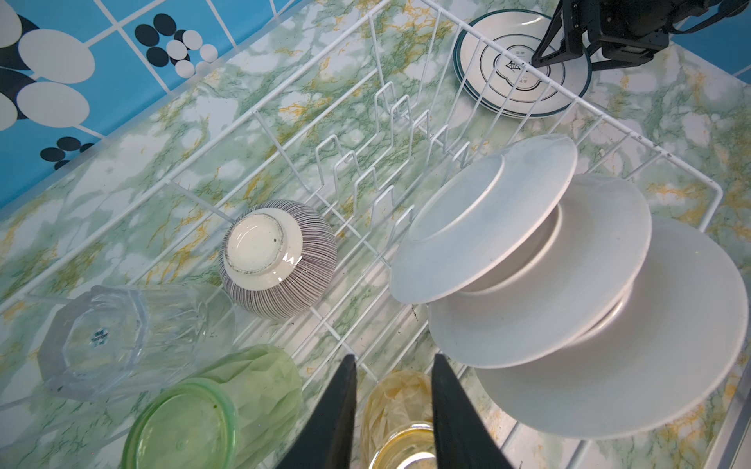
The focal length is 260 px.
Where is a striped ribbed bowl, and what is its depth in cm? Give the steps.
Location: (288, 298)
Endpoints: (223, 243), (333, 275)
Apparent size = √((333 - 223)² + (275 - 243)²) = 115 px
True size ≈ 9.8 cm
Depth = focal length · true size / apparent size = 260 · 9.8 / 115 = 22.2 cm
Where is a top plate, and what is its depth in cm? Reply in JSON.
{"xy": [514, 28], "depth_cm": 38.8}
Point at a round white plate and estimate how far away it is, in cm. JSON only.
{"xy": [622, 383], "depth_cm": 13.9}
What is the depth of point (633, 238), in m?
0.141
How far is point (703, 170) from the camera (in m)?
0.339
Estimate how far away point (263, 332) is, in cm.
27.8
